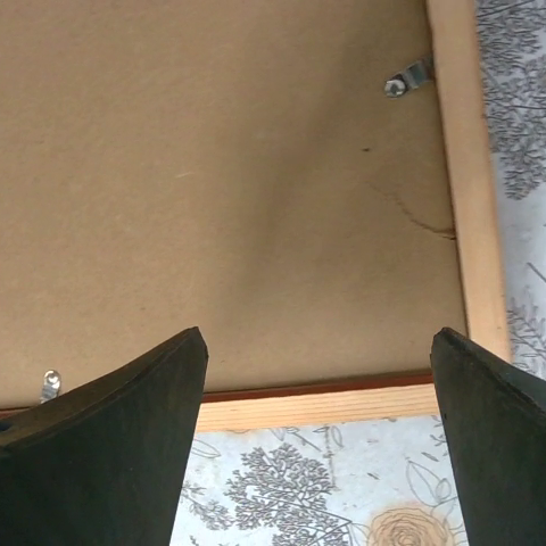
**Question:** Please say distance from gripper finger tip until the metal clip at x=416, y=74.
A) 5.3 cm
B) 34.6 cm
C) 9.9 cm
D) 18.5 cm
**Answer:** C

